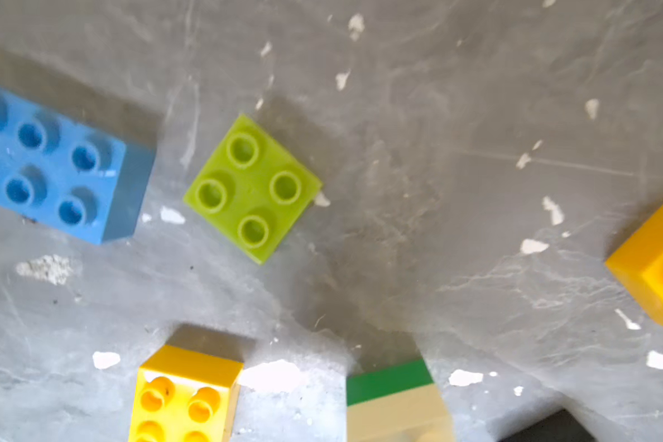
In this picture, how far from the camera is the lego at (251, 188)?
4.6 inches.
Not the length, the width: how wide is the lego at (251, 188)?
1.3 inches.
